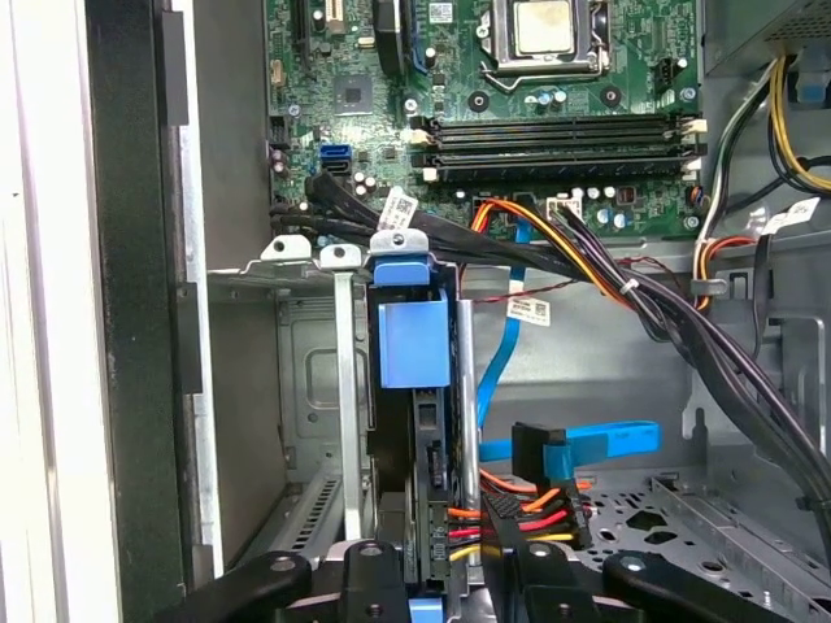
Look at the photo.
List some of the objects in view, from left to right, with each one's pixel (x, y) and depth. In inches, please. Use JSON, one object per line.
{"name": "green motherboard", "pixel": [329, 85], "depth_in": 11.6}
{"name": "black RAM slot", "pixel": [452, 169], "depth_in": 10.6}
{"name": "black RAM slot", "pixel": [522, 142], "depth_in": 11.3}
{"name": "silver CPU socket", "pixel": [523, 40], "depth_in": 11.3}
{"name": "black RAM slot", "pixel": [657, 135], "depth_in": 11.2}

